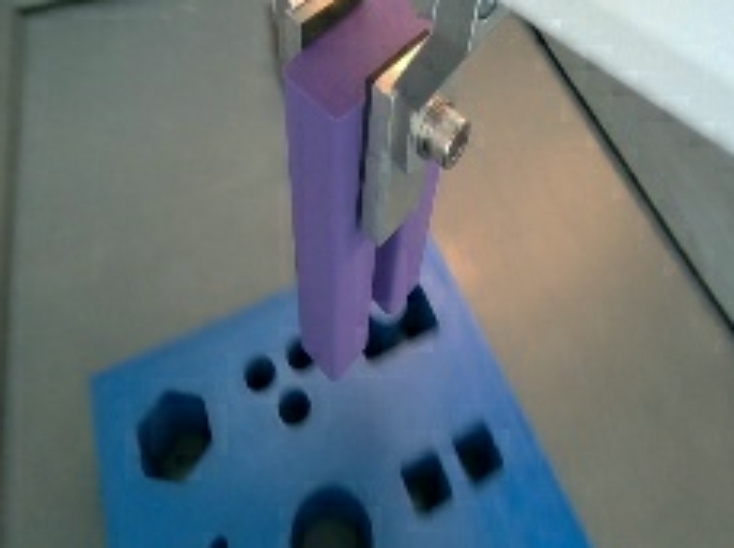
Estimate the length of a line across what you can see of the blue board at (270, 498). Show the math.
Actual span: about 23.6 cm
Opposite edges: (105, 518), (545, 466)
Span in the image = sqrt((545 - 105)^2 + (518 - 466)^2) = 443 px
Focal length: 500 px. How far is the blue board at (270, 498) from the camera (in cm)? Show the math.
Depth = focal length * actual span / span in the image = 500 * 23.6 / 443 = 26.6 cm
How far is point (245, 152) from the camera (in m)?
0.450
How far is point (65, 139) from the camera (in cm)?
45.5
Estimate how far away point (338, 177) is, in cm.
12.9
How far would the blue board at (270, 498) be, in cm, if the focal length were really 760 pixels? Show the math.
Depth = focal length * actual span / span in the image = 760 * 23.6 / 443 = 40.5 cm
